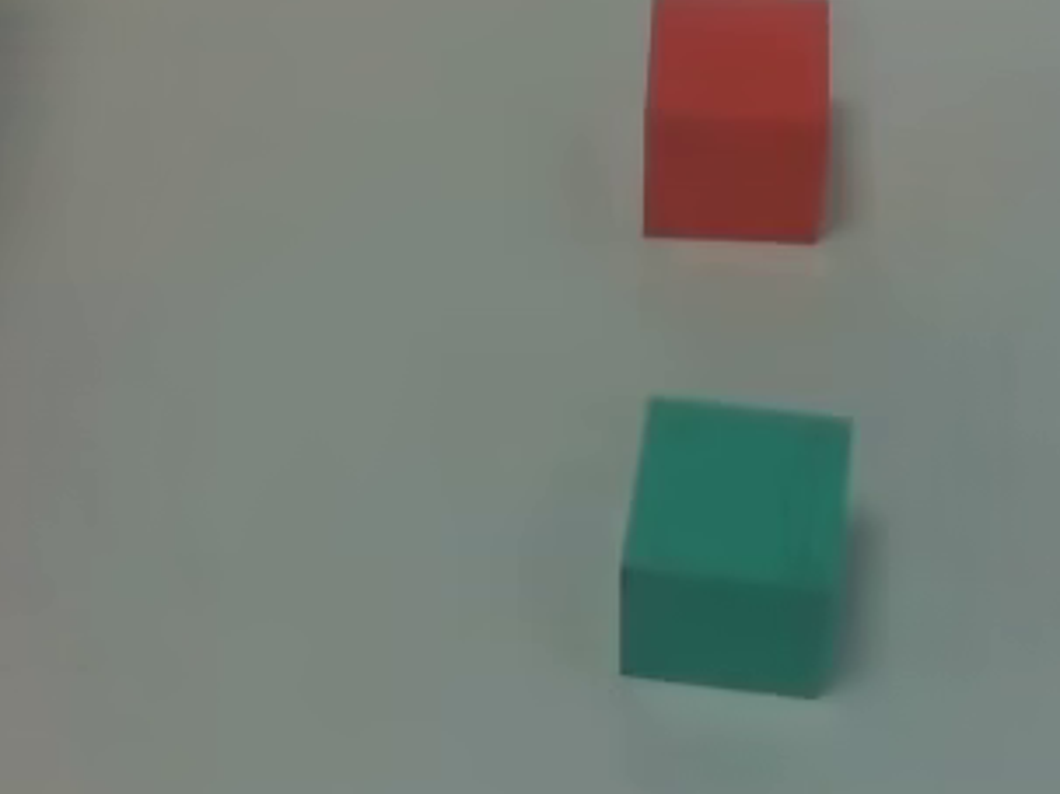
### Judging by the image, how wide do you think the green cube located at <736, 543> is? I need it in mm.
I'd put it at 41 millimetres.

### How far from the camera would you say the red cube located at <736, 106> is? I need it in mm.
Looks like 462 millimetres.

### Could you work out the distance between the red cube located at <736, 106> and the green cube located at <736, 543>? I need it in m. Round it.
Roughly 0.12 metres in a straight line.

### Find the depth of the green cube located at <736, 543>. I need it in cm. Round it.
It's roughly 39 centimetres from the lens.

